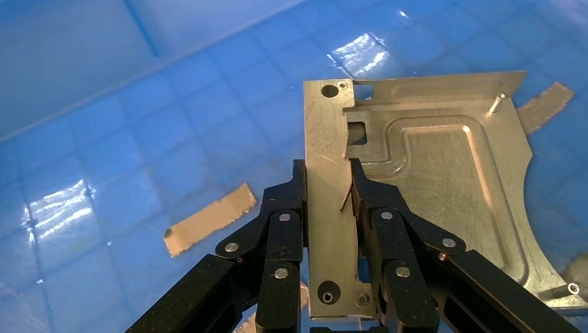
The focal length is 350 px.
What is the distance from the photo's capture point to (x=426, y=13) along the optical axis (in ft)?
1.069

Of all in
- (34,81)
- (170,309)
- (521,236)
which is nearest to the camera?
(170,309)

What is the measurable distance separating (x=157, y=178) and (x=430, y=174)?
0.195 m

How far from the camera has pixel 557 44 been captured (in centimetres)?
29.3

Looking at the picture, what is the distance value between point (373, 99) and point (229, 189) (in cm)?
11.9

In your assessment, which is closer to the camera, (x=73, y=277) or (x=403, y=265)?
(x=403, y=265)

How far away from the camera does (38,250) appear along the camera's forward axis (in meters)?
0.248

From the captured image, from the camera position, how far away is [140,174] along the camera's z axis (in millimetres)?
269

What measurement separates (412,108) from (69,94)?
277 millimetres

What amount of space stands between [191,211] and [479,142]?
0.203 metres

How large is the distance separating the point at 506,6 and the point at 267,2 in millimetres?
224

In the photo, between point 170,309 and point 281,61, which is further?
point 281,61

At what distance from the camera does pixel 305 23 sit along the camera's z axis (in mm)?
333

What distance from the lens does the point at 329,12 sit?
33.7 centimetres

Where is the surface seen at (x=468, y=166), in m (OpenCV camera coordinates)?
(0.113, 0.000, 0.224)

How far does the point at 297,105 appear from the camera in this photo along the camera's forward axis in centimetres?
28.7

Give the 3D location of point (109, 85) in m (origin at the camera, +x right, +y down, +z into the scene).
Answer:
(-0.161, -0.071, 0.309)

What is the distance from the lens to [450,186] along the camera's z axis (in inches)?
8.60

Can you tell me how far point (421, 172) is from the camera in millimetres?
222

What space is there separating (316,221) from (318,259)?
1.7 cm

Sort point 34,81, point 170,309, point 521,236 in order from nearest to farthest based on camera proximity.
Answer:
1. point 170,309
2. point 521,236
3. point 34,81

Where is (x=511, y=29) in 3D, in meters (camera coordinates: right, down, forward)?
(0.195, -0.123, 0.306)

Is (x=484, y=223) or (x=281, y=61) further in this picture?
(x=281, y=61)
